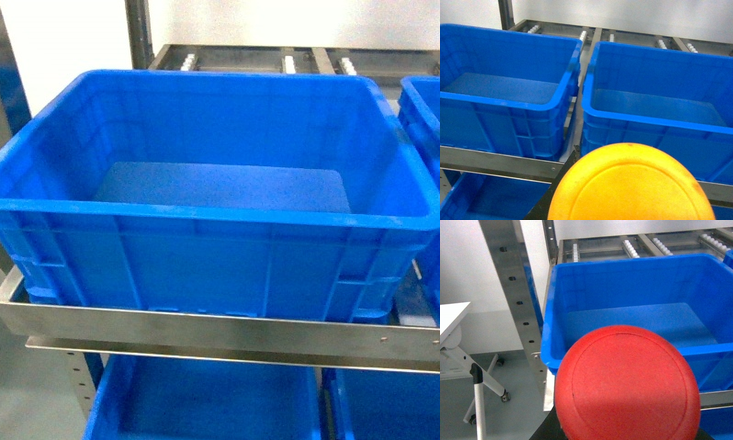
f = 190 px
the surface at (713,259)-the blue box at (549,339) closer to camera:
blue box at (549,339)
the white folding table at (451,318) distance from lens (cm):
75.0
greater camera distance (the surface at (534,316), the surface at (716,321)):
surface at (716,321)
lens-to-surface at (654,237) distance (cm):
103.4
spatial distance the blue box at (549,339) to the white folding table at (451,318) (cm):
67.8
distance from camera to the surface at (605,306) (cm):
57.4
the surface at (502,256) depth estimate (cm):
30.6
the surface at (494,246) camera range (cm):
29.6
